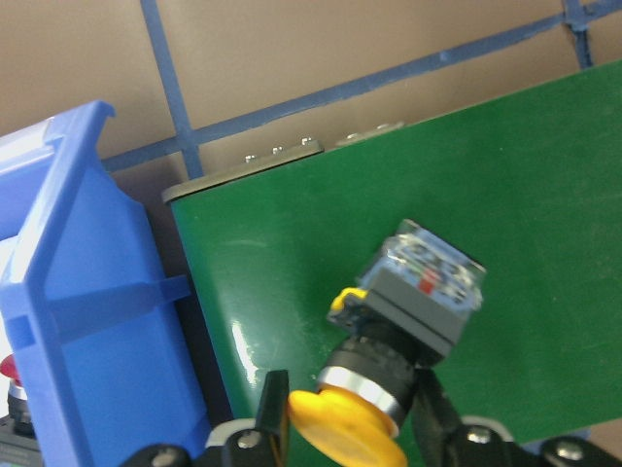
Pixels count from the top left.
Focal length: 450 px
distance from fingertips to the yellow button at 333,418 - 3.2 cm
